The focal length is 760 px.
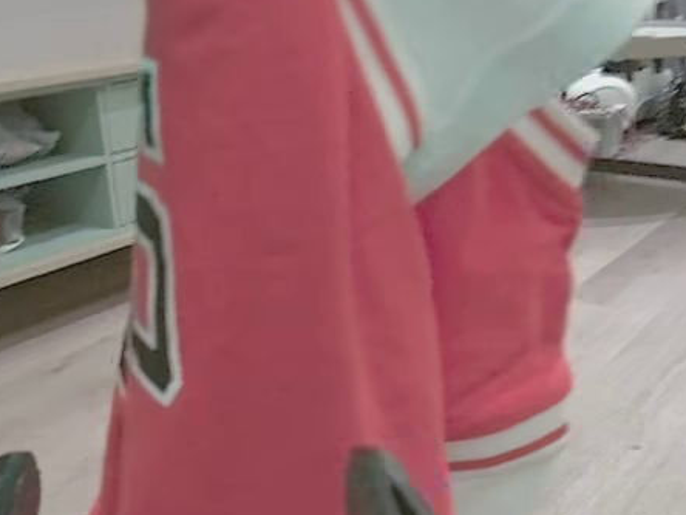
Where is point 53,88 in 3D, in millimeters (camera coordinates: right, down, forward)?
(-531, -314, 1403)

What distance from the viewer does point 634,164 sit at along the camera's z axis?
8.465ft

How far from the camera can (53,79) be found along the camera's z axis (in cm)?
141.2

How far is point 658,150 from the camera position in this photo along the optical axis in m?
3.146

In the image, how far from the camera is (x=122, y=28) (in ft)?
6.445

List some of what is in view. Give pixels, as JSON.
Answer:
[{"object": "jersey", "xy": [263, 415]}]

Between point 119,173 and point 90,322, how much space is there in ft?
1.063

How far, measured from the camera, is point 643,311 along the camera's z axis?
165.0 cm

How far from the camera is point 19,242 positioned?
154.1 cm

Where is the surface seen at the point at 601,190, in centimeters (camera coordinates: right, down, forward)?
(76.0, -18.7, 256.8)

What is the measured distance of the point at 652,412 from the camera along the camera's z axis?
1.269 metres

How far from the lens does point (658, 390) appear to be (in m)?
1.333
